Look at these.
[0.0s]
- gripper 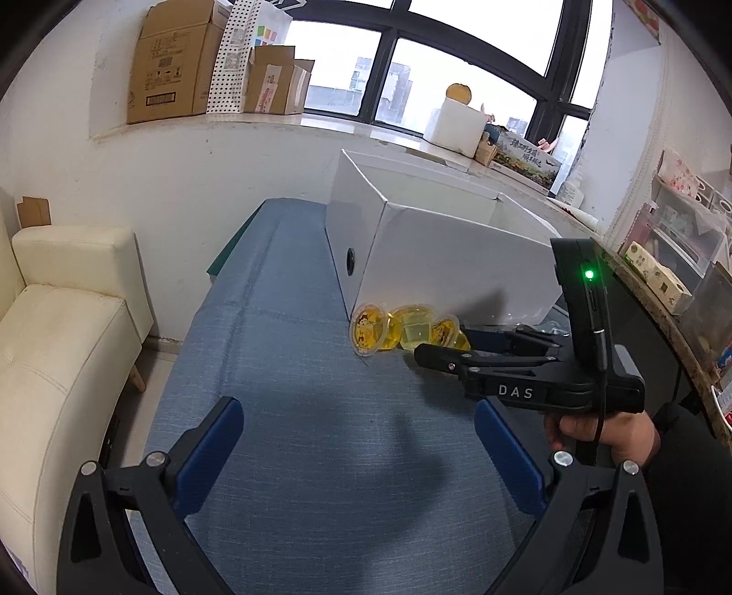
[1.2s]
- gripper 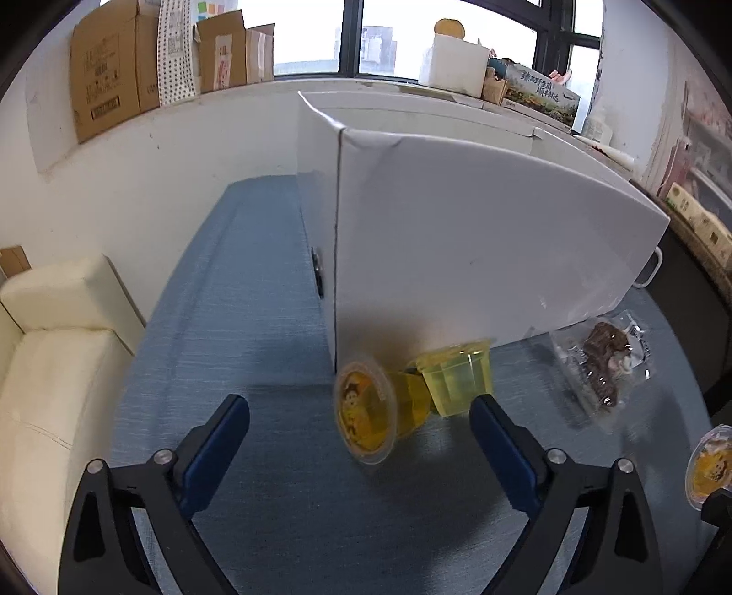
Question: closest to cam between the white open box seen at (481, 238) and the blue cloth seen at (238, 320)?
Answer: The white open box.

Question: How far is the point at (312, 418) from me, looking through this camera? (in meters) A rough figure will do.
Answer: 0.13 metres.

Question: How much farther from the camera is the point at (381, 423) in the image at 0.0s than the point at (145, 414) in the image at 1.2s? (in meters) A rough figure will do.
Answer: 0.08 metres.

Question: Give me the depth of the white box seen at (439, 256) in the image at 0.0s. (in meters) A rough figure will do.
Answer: 0.23 metres.

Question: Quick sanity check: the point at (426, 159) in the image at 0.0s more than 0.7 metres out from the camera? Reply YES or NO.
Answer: NO.

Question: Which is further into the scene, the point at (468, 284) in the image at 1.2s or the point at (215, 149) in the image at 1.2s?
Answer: The point at (215, 149) in the image at 1.2s.

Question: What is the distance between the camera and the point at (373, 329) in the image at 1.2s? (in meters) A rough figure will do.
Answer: 0.11 metres.

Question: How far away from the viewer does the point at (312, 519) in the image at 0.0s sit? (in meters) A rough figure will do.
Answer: 0.13 metres.

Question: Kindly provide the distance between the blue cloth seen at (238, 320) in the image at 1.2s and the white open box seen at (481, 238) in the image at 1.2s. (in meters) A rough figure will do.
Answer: 0.15 metres.

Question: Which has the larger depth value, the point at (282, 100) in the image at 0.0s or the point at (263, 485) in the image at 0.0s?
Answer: The point at (282, 100) in the image at 0.0s.

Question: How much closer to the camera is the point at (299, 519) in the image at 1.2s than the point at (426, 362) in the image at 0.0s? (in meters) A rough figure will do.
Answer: 0.12 metres.

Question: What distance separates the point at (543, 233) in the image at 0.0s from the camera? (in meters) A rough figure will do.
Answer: 0.33 metres.

